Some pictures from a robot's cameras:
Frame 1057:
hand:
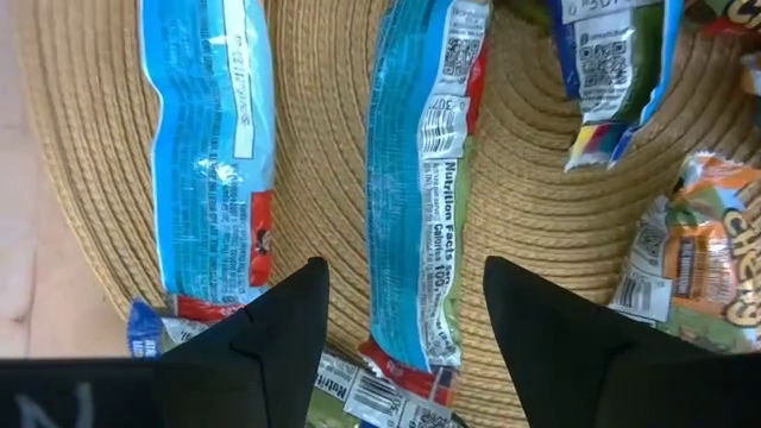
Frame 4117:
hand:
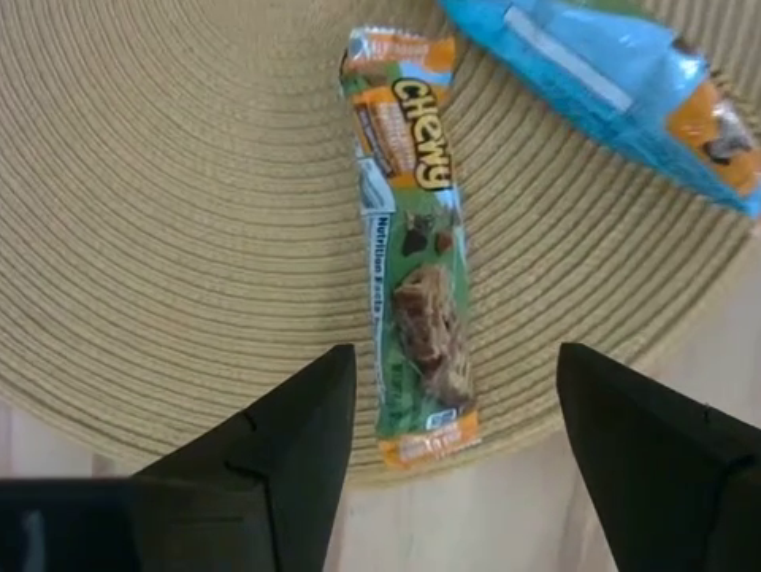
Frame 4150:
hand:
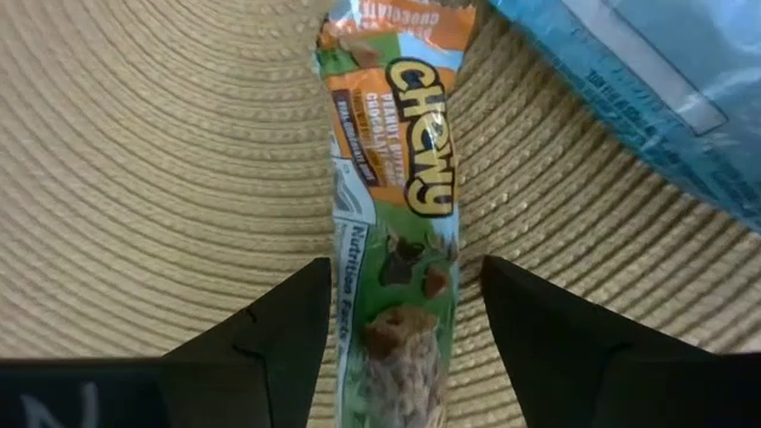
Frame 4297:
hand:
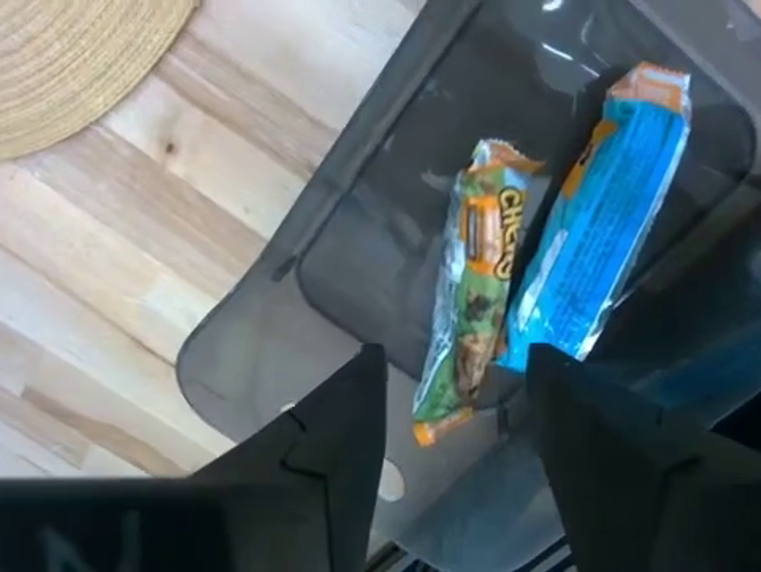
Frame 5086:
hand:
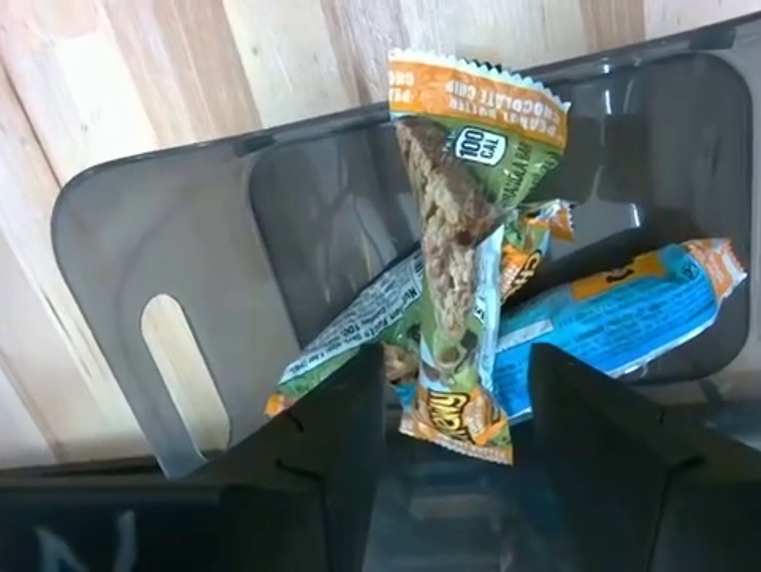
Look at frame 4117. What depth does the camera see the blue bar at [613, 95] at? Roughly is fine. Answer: About 0.14 meters from the camera.
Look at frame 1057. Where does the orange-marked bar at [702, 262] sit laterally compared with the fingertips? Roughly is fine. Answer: Should be 0.08 meters right.
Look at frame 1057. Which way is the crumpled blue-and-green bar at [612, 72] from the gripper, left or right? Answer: Going by the photo, right.
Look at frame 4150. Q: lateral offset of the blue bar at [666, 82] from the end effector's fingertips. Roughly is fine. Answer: Roughly 0.05 meters right for the blue bar at [666, 82].
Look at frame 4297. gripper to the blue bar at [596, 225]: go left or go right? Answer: Right, that's it.
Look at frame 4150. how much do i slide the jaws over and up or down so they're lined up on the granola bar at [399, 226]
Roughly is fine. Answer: Translate 0.01 meters left and 0.02 meters up.
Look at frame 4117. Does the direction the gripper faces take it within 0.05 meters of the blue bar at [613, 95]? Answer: no
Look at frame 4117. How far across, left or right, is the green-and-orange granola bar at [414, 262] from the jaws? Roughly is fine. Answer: About 0.01 meters left.
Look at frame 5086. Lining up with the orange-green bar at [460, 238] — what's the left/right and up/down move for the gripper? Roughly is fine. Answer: Needs 0.00 meters left and 0.02 meters up to point at the orange-green bar at [460, 238].
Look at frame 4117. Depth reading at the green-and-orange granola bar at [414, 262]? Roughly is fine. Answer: The camera is 0.15 meters from the green-and-orange granola bar at [414, 262].
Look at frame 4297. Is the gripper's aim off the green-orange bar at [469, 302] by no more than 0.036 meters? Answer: yes
